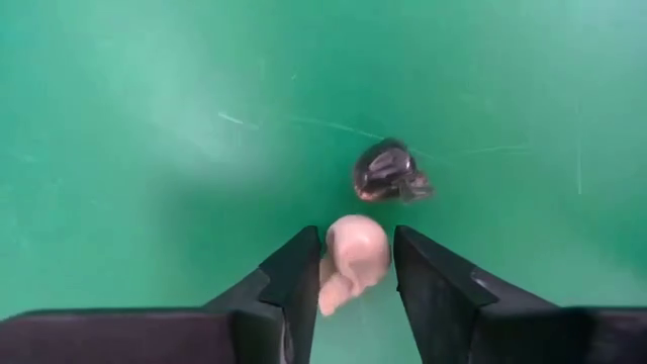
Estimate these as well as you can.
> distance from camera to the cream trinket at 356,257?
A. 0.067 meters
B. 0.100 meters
B
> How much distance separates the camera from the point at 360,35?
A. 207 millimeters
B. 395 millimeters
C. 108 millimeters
C
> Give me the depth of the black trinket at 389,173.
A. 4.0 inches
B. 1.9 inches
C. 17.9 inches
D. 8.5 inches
A
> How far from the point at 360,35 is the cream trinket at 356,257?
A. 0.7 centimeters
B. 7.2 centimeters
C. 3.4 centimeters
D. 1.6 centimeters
B
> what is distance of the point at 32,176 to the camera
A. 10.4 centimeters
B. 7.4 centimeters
A
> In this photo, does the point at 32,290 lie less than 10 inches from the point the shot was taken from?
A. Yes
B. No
A
